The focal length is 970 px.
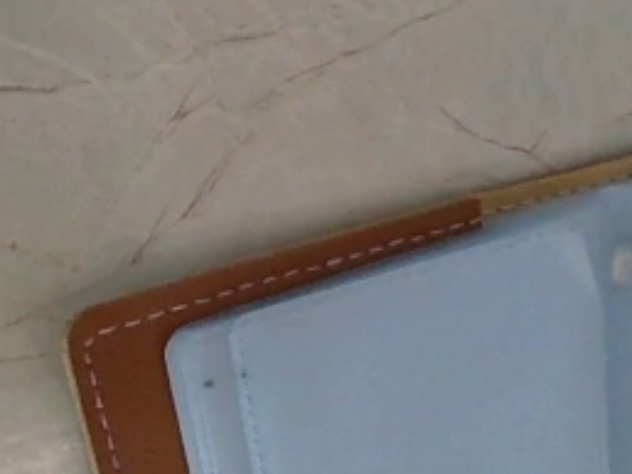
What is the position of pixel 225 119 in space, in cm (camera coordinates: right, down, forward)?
(-1.1, -1.4, 12.0)

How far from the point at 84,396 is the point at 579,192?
0.238 ft

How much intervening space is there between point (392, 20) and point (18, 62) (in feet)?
0.153

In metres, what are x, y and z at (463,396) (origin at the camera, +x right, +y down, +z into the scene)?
(0.020, 0.022, 0.131)

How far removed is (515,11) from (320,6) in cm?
2.7

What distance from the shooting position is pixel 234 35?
118 millimetres

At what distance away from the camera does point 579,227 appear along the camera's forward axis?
132 mm

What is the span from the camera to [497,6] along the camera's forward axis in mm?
130

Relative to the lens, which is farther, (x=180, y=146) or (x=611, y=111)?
(x=611, y=111)

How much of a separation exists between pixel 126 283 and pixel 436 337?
40 millimetres

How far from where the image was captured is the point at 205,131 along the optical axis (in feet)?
0.392

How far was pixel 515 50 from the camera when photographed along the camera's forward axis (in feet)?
0.434

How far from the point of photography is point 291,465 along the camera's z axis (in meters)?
0.125

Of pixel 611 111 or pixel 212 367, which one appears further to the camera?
pixel 611 111

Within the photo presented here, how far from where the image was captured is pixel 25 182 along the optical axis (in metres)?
0.113

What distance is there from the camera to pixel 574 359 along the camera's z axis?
0.135 m

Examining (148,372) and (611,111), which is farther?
(611,111)

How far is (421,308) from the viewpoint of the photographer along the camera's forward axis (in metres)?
0.124

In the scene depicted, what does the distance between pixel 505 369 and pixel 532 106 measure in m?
0.036

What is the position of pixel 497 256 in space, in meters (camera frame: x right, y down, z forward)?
(0.023, 0.003, 0.127)

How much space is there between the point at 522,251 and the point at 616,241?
16 mm
